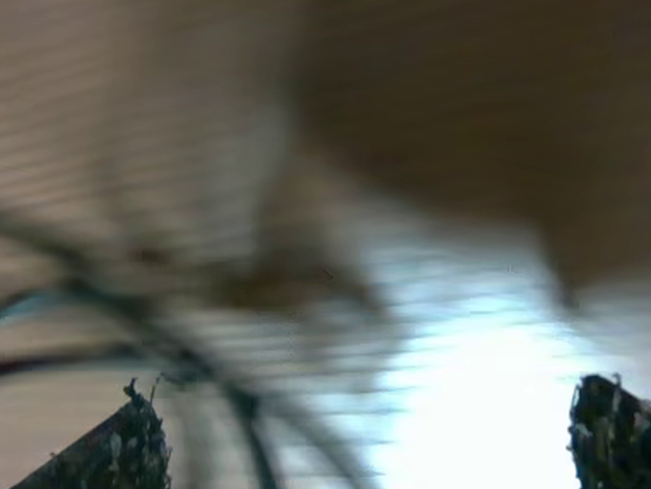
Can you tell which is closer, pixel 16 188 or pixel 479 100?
pixel 479 100

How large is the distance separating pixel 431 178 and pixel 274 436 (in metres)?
0.08

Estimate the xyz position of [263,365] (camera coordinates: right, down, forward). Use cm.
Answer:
(-1.5, 2.9, 13.7)

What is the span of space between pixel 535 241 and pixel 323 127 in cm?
4.9

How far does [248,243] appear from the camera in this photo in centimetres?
12.8

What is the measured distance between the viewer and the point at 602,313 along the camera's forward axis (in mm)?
111

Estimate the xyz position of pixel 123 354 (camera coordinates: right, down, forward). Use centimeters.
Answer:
(-5.2, 2.9, 14.7)

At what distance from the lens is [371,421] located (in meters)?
0.13

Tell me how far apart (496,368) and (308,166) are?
6.0 cm

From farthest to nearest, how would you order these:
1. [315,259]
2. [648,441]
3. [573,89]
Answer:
[315,259]
[573,89]
[648,441]

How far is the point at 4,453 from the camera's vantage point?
17.0 centimetres

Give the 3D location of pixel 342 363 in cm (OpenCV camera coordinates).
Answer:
(0.4, 2.8, 13.1)

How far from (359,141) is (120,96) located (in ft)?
0.18

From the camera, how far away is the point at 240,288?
13.2cm

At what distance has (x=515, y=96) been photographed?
0.10 m

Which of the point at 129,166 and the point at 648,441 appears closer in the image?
the point at 648,441

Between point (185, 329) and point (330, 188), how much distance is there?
53 mm

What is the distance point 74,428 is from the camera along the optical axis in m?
0.16

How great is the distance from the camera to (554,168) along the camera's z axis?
0.346 ft

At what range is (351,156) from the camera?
0.12 meters

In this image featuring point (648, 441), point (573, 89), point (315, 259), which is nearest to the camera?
point (648, 441)

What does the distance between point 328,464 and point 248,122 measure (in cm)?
8.6
